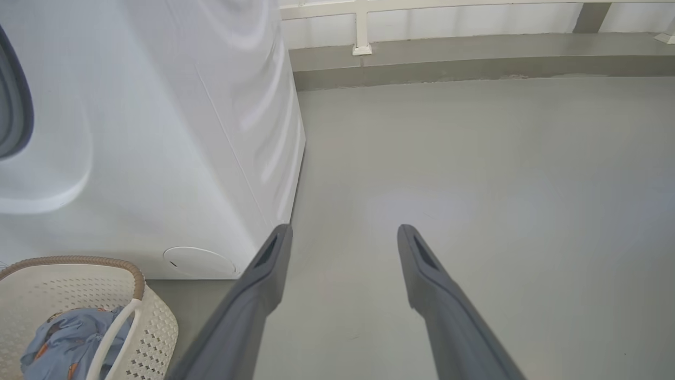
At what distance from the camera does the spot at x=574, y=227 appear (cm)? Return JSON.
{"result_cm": 46.1}

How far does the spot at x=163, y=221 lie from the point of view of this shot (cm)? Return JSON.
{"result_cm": 32.0}

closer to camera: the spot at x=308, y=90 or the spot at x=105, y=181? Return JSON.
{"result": "spot at x=105, y=181"}

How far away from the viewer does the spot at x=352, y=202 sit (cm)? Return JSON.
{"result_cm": 55.7}

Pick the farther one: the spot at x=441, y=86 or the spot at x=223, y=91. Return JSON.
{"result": "spot at x=441, y=86"}

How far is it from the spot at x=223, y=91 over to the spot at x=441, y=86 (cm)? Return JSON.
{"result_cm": 75.8}

